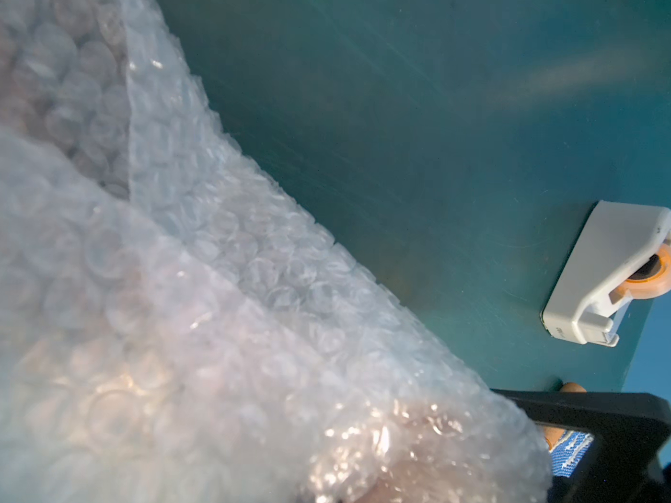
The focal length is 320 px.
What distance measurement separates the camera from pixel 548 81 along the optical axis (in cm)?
22.5

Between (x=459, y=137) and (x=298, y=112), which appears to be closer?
(x=298, y=112)

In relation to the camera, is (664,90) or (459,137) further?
(664,90)

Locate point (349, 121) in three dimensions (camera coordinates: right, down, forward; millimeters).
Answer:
(5, -53, 146)

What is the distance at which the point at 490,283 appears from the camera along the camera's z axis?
0.776 ft

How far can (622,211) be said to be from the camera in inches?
11.20

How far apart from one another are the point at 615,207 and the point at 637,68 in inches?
4.27

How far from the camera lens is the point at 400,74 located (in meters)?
0.16

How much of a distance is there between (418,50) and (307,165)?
0.256 feet

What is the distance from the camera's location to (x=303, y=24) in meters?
0.13

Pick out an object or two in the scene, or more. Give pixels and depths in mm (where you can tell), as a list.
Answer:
- white tape dispenser [605,272]: 271 mm
- bubble wrap [157,322]

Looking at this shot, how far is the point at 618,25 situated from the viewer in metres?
0.26

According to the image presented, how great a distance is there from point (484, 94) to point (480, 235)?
7.9cm

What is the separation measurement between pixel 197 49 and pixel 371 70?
0.243ft

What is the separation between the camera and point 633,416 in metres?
0.12

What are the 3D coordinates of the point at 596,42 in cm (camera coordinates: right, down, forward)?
(18.3, -13.7, 24.8)

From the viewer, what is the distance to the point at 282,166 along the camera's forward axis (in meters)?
0.13

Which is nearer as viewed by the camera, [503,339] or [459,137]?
[459,137]
